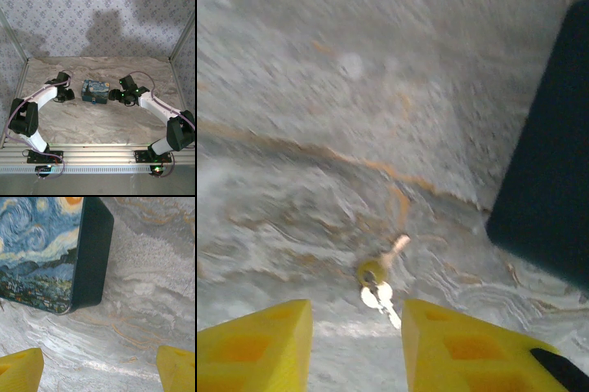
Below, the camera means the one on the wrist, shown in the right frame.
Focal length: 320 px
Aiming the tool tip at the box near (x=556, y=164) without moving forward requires 0.080 m to the right and 0.028 m up.
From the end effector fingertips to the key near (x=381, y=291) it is 0.061 m.
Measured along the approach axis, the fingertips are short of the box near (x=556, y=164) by 0.053 m.
